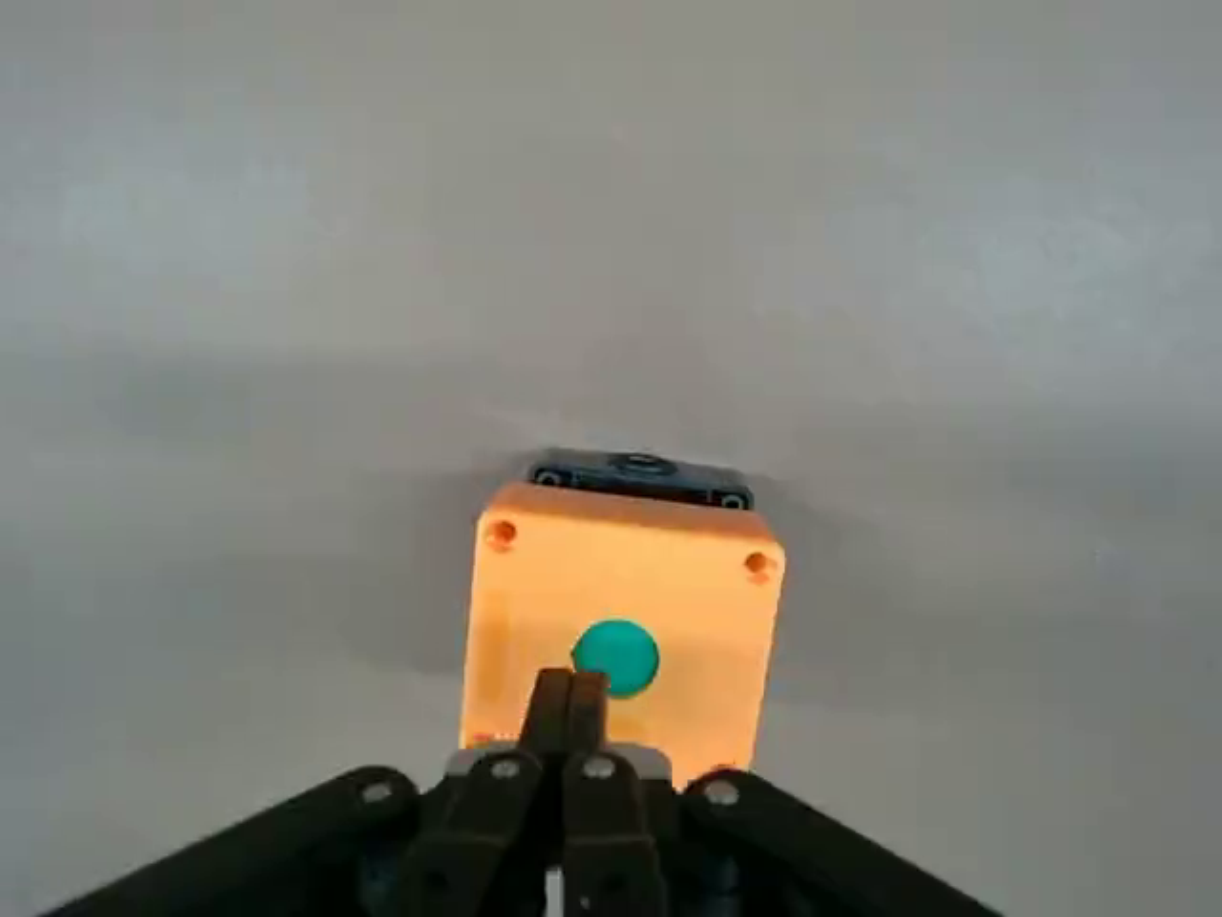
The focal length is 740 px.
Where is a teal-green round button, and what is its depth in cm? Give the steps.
Pixel: (617, 648)
Edge pixels: (587, 631), (652, 681)
Apparent span = √((652 - 587)² + (681 - 631)²) = 82 px
Actual span ≈ 2.2 cm
Depth = focal length · actual span / apparent span = 740 · 2.2 / 82 = 19.9 cm
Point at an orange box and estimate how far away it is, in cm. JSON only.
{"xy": [566, 558], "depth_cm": 18.8}
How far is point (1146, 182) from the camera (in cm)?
23.7
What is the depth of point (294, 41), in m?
0.238
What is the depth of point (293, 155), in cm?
24.4
